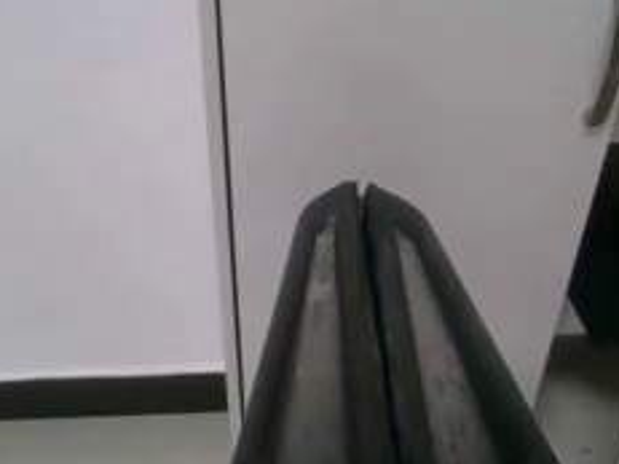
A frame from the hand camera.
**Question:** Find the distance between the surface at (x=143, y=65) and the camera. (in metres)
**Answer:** 0.746 metres.

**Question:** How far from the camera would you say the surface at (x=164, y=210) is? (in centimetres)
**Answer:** 85.3 centimetres.

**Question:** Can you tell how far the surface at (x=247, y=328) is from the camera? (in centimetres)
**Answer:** 58.0 centimetres.

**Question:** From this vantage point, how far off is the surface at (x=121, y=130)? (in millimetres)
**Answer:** 787 millimetres.

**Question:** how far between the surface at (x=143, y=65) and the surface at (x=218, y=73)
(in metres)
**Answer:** 0.316 metres.

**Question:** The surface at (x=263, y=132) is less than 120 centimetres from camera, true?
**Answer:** Yes.

